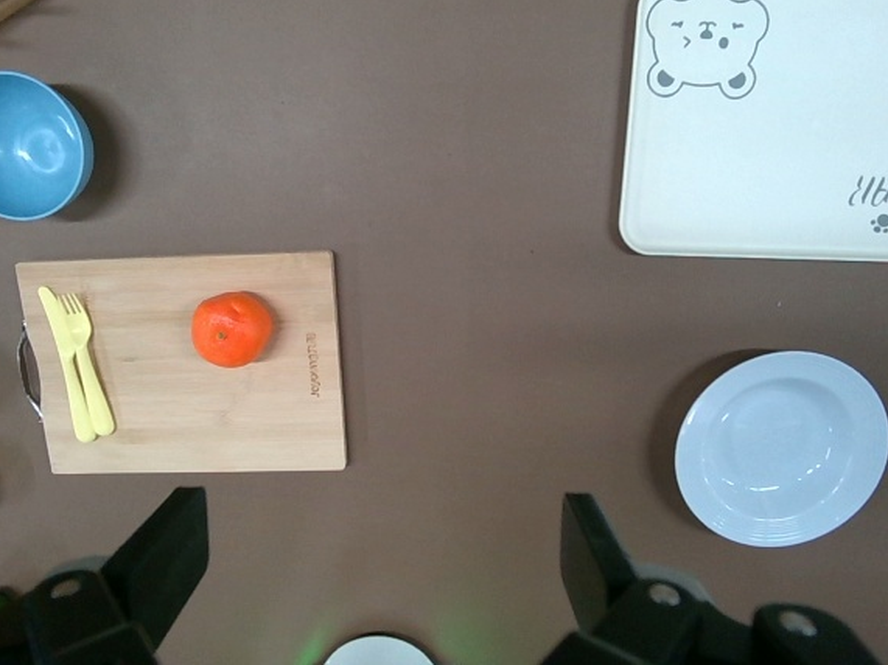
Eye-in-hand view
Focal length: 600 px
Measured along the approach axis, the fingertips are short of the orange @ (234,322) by 40.6 centimeters.
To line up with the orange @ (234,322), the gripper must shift left.
